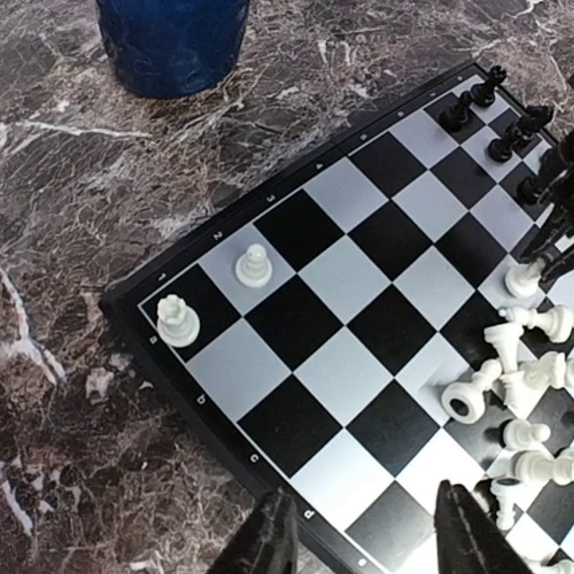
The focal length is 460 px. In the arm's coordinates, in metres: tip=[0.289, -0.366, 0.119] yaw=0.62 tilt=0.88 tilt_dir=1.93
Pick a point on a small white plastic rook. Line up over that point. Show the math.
Small white plastic rook: pixel (464, 403)
Spot straight below the gripper: (302, 485)
Gap right in the image ≈ 0.065 m
Gap up in the image ≈ 0.032 m
Image right, in the arm's axes = (cos(yaw), sin(yaw)) = (cos(0.62), sin(0.62)) = (0.814, 0.581)
Image up, in the arm's axes = (-sin(yaw), cos(yaw)) = (-0.581, 0.814)
Move = gap right * image right + gap up * image up = 0.065 * (0.814, 0.581) + 0.032 * (-0.581, 0.814) = (0.034, 0.064) m
Target = tip + move = (0.289, -0.366) + (0.034, 0.064) = (0.323, -0.302) m
Length of the move = sqrt(0.034^2 + 0.064^2) = 0.072 m
Already lined up (within 0.02 m)? 0.072 >= 0.02, so no
